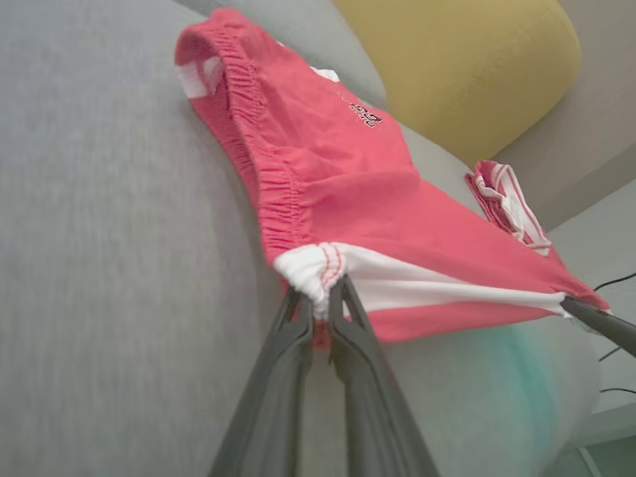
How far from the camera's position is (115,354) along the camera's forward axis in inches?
4.31

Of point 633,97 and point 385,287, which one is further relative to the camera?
point 633,97

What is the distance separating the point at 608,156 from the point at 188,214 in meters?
0.940

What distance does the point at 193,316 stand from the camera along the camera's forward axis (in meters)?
0.132

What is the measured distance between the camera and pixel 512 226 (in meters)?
0.458

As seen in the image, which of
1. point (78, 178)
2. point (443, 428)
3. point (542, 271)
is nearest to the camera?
point (78, 178)

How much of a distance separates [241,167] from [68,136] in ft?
0.265

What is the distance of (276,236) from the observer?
0.139 m

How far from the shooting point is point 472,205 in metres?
0.460

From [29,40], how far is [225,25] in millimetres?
100

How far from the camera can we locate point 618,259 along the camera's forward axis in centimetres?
85.3

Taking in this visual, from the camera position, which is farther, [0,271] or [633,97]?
[633,97]

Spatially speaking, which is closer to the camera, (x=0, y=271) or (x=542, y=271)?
(x=0, y=271)

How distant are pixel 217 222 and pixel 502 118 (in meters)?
0.825

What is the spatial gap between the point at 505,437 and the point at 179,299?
26.2 centimetres

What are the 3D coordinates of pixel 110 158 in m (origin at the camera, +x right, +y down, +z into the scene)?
(-0.094, -0.036, 0.147)

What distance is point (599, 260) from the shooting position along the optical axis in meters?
0.884

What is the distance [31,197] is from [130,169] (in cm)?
4.1

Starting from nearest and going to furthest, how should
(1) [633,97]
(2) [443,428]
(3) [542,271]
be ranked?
(2) [443,428] → (3) [542,271] → (1) [633,97]

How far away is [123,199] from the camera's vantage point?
140 millimetres

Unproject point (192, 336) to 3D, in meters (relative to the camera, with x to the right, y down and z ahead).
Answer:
(-0.050, 0.039, 0.128)

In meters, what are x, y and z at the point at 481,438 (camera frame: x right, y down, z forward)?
(0.116, 0.141, 0.217)

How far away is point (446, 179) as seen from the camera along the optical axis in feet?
1.551
